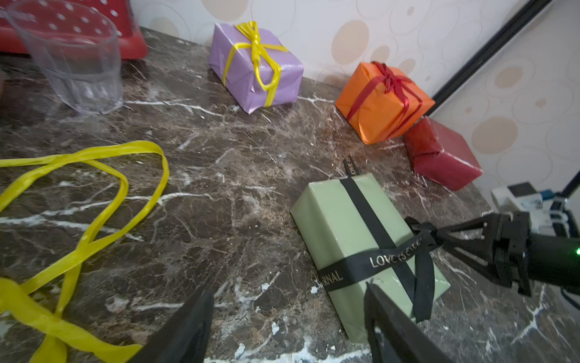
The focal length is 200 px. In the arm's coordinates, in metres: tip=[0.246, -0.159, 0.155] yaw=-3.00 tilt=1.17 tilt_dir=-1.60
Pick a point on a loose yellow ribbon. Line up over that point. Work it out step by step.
Loose yellow ribbon: pixel (83, 245)
Spot straight below the gripper: (230, 326)
Gap right in the image ≈ -0.147 m
Gap up in the image ≈ 0.053 m
Image right, in the arm's axes = (cos(yaw), sin(yaw)) = (cos(-3.00), sin(-3.00)) = (-0.990, -0.141)
Image up, in the arm's axes = (-sin(yaw), cos(yaw)) = (0.141, -0.990)
Move = gap right * image right + gap up * image up = -0.147 * (-0.990, -0.141) + 0.053 * (0.141, -0.990) = (0.153, -0.032) m
New position = tip + move = (0.246, -0.159) + (0.153, -0.032) = (0.399, -0.191) m
Distance to move = sqrt(0.153^2 + (-0.032)^2) = 0.156 m
Lined up already (within 0.02 m)? 0.156 >= 0.02, so no
